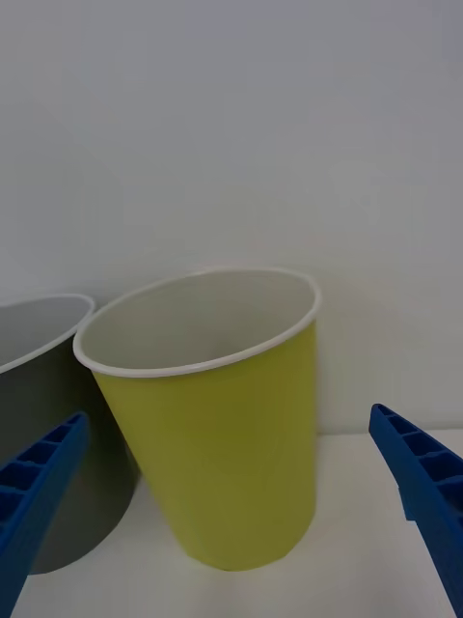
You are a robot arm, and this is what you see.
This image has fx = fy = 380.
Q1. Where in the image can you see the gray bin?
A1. (92, 483)

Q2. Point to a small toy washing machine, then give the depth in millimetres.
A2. No small toy washing machine visible

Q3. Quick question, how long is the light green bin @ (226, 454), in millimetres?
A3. 271 mm

